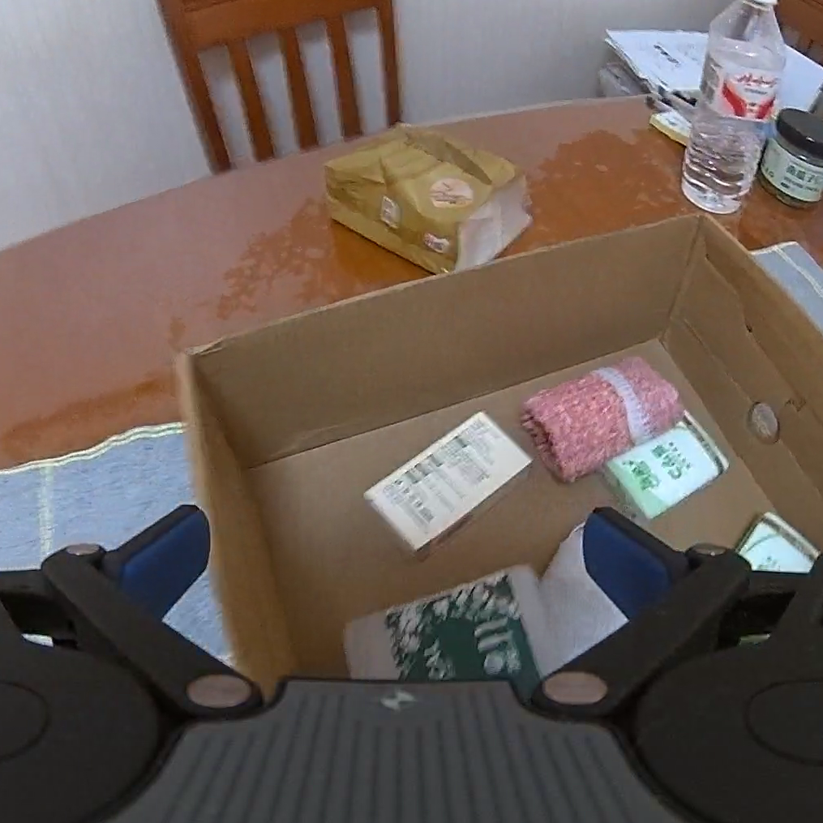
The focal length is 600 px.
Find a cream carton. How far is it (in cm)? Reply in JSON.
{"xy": [449, 478], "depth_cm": 28.1}
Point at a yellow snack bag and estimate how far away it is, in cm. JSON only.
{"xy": [425, 199], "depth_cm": 37.3}
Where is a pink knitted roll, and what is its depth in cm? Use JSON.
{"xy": [603, 416], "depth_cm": 27.9}
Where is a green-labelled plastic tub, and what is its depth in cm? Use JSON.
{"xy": [461, 636], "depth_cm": 21.5}
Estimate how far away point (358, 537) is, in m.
0.287
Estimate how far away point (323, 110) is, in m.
0.894
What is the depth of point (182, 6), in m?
0.703
